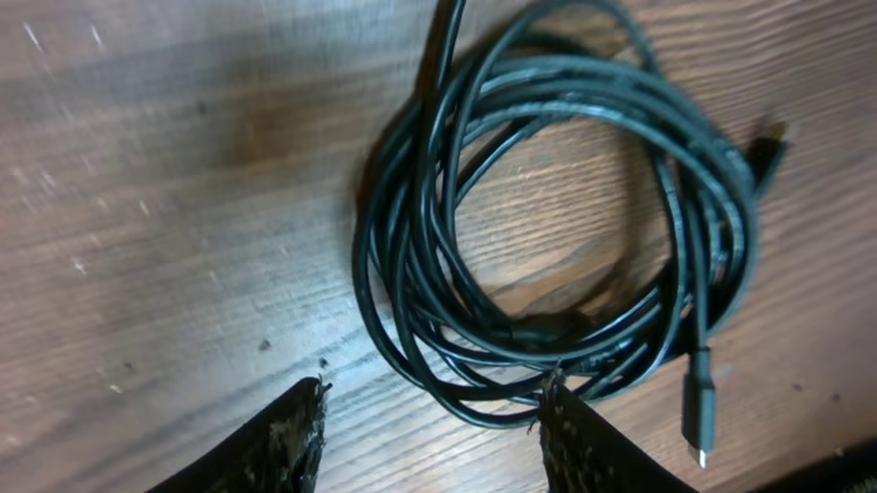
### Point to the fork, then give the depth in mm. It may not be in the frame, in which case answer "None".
None

